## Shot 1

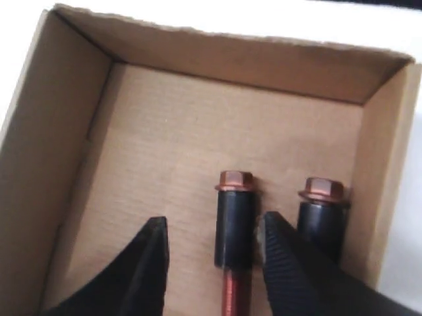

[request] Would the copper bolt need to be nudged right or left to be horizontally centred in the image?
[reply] Left.
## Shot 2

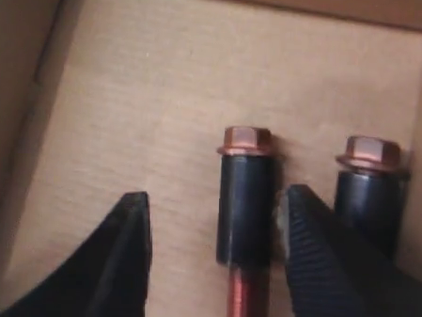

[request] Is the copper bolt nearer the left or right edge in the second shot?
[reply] Right.
